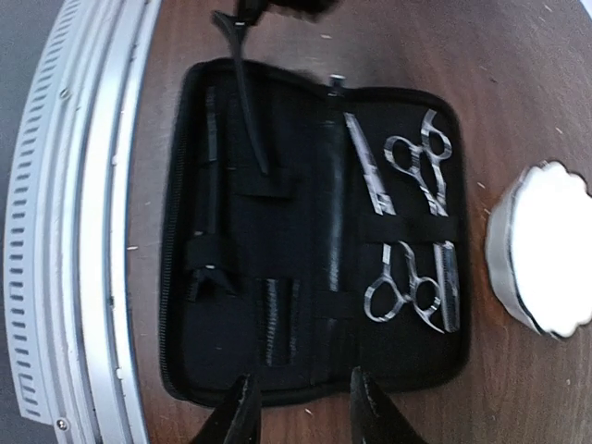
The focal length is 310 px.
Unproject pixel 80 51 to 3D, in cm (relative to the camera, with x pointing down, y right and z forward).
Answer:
(-16.0, -21.0, 21.7)

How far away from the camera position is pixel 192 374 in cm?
14.6

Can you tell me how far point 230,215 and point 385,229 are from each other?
101 mm

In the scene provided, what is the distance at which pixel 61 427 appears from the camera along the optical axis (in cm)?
16.2

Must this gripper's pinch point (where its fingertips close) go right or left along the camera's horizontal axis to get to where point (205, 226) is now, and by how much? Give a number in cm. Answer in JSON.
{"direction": "left", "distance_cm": 5.2}

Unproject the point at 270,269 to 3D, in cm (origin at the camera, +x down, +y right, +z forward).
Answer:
(2.9, -1.7, 17.9)

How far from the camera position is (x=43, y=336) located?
17.5 centimetres

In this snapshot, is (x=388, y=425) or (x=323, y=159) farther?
(x=323, y=159)

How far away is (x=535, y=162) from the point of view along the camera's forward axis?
0.24 metres

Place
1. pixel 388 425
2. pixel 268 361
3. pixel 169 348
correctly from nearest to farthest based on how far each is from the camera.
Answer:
1. pixel 388 425
2. pixel 169 348
3. pixel 268 361

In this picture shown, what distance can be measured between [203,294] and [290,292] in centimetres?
5.3

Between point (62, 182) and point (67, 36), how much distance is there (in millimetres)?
165

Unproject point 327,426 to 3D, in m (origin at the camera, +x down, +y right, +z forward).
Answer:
(0.145, 0.019, 0.187)

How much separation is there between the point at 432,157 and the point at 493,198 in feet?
0.23

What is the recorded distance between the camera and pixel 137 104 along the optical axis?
21.5 centimetres

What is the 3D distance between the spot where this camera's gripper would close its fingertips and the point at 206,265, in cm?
8.6

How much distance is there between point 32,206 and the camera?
0.19 m

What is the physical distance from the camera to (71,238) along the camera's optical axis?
192 mm

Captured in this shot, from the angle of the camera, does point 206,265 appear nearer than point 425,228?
Yes

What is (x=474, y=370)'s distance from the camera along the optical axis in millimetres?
202

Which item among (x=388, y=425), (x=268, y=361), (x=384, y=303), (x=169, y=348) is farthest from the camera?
(x=384, y=303)

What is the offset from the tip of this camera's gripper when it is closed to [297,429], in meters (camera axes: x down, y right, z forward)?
(0.091, -0.004, 0.093)

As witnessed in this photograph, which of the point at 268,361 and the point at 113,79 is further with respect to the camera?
the point at 113,79

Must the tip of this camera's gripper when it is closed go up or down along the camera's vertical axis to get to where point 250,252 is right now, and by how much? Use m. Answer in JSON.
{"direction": "up", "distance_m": 0.036}

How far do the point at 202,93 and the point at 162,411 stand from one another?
0.22 m

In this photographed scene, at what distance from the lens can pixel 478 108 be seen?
0.797 feet

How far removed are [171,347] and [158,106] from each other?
0.18 m
